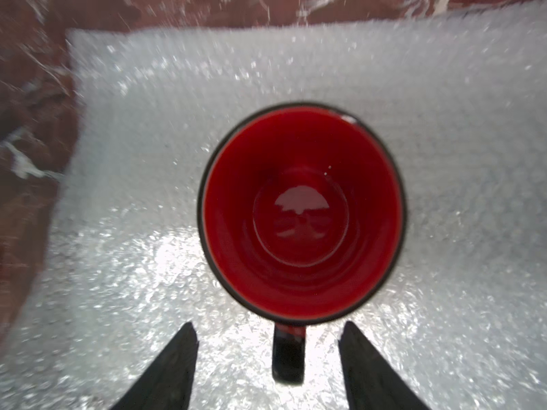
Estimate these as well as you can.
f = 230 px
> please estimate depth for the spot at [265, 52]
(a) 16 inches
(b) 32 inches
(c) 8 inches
c
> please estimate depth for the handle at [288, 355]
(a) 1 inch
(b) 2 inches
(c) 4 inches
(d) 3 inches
c
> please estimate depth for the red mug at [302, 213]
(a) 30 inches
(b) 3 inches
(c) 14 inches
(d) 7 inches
d
